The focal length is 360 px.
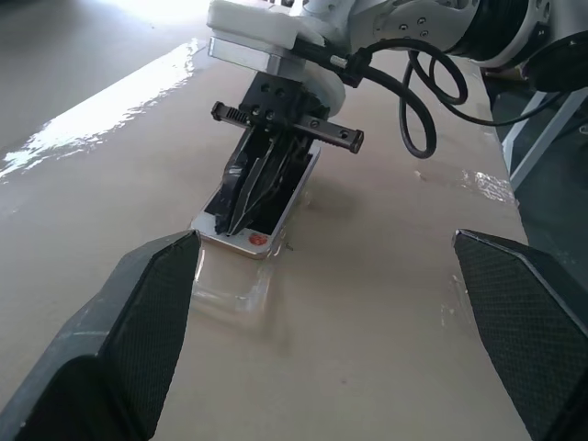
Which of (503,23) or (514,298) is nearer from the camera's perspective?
(514,298)

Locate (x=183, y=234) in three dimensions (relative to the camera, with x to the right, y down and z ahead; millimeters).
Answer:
(-28, 3, 93)

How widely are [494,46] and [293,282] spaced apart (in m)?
0.22

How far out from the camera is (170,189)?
0.826ft

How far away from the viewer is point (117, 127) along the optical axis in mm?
286

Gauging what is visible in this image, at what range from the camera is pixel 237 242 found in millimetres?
229

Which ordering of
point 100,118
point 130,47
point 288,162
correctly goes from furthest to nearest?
1. point 130,47
2. point 100,118
3. point 288,162

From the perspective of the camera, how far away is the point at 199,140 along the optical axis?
297 millimetres

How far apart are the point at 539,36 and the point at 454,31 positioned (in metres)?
0.06

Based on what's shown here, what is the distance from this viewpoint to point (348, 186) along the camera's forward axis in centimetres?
28.6

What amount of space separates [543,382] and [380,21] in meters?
0.23

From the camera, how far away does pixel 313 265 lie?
8.94 inches

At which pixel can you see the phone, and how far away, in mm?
[240, 241], 230 mm

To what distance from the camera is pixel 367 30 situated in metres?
0.23

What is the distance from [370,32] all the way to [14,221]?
0.25 m

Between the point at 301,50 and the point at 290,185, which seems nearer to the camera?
the point at 301,50

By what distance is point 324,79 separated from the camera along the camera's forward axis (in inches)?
8.29

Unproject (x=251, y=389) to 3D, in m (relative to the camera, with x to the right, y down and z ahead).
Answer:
(-0.020, 0.079, 0.169)
